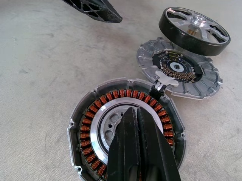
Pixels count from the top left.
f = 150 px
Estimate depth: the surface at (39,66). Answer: 175 mm
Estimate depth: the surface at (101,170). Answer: 103 mm
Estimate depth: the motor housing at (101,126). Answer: 114 mm
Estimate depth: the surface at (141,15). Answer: 240 mm
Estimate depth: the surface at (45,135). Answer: 135 mm
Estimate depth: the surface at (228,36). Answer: 190 mm
